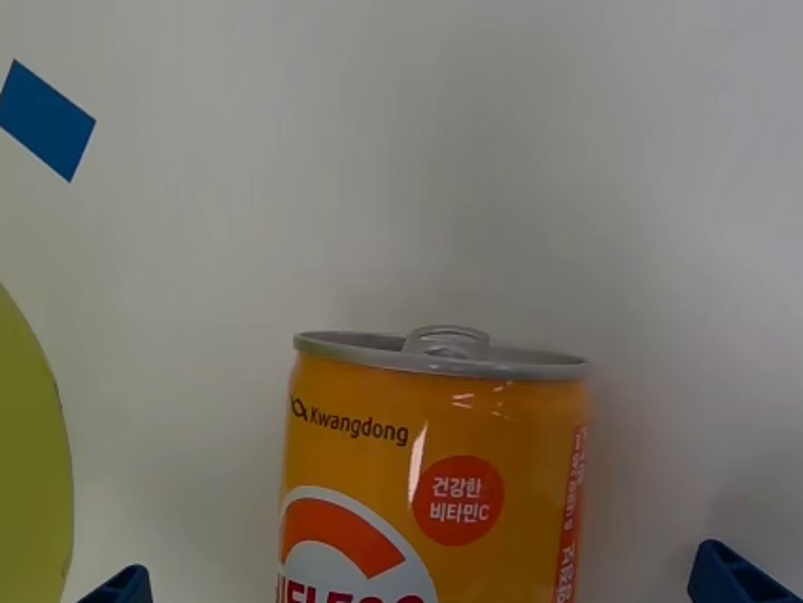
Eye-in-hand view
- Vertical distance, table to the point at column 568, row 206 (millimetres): 0
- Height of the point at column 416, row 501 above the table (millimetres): 52
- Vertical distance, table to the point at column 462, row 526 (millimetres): 48
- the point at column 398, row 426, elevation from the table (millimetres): 53
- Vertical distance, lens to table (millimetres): 147
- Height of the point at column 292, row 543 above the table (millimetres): 50
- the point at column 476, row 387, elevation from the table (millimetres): 48
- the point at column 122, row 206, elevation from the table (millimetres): 0
